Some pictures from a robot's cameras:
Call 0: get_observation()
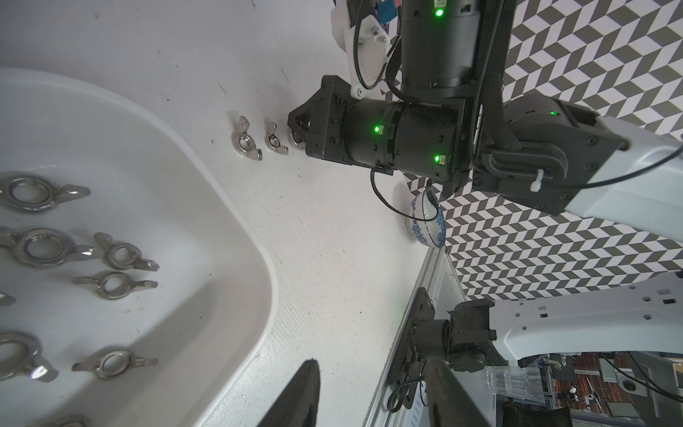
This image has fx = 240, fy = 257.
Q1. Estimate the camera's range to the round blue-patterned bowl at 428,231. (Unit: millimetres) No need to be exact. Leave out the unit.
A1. 447

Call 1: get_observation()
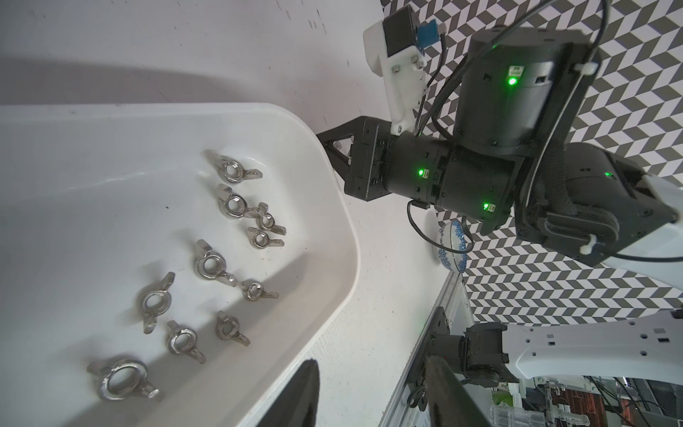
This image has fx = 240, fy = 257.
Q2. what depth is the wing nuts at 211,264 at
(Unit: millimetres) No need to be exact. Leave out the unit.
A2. 181

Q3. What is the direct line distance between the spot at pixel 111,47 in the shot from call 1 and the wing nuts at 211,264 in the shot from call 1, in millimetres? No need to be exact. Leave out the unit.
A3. 149

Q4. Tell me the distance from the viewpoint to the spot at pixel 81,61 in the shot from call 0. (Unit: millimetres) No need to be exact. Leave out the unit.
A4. 155

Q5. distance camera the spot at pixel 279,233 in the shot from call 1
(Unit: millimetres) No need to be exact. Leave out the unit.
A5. 232

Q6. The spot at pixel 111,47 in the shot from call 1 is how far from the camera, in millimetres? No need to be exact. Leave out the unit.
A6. 158

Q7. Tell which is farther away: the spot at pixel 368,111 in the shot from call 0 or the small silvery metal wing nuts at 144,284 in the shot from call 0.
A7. spot at pixel 368,111 in the shot from call 0

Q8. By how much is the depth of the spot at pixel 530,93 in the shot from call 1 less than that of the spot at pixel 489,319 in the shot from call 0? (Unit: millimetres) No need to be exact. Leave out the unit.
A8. 191

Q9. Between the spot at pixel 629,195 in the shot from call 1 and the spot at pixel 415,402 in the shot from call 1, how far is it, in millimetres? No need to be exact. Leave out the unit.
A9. 371

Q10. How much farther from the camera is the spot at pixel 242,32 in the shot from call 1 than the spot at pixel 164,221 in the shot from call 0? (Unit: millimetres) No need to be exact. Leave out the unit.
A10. 67

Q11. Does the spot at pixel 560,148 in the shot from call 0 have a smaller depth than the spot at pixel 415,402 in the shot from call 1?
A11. yes

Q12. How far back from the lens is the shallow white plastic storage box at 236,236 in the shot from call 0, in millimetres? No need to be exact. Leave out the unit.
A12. 162

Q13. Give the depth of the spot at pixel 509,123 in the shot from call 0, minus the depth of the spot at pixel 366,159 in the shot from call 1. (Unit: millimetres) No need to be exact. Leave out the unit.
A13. -40

